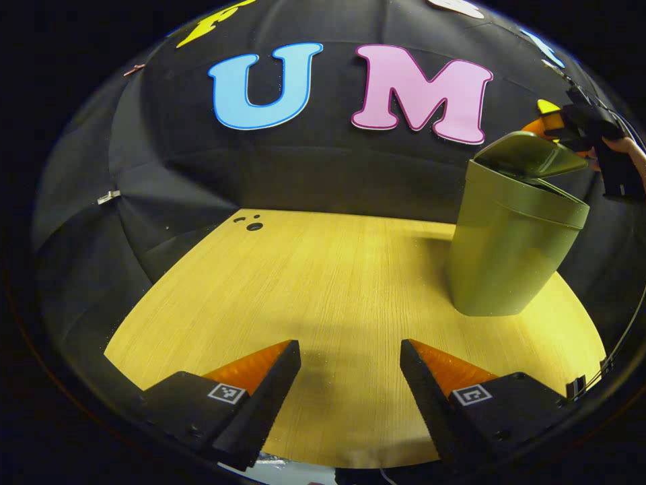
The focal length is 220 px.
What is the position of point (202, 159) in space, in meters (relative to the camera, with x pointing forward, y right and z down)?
(0.592, -0.411, -0.314)

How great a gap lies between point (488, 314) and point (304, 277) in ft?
1.347

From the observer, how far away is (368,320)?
35.7cm

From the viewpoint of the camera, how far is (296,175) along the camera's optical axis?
612 millimetres

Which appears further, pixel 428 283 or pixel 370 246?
pixel 370 246

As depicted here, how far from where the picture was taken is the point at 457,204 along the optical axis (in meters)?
0.569

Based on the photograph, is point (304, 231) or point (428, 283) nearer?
point (428, 283)

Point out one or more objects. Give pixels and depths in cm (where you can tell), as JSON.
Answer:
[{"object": "thin cable", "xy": [642, 298]}, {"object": "pale green garbage bin", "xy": [511, 250], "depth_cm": 22.2}, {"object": "wooden desktop", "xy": [319, 283], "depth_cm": 45.1}]

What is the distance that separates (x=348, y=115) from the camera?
45.4 cm

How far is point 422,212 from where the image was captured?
2.034 feet

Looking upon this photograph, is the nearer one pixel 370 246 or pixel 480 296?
pixel 480 296

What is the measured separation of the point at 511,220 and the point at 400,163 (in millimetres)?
382

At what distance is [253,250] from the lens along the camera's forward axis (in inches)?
22.40

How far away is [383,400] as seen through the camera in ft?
0.707

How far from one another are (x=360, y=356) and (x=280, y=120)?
2.051ft

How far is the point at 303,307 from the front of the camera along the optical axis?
39.1cm

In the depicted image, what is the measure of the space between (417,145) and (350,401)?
63.0cm

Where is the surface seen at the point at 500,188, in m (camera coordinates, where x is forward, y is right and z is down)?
(0.204, 0.231, -0.085)
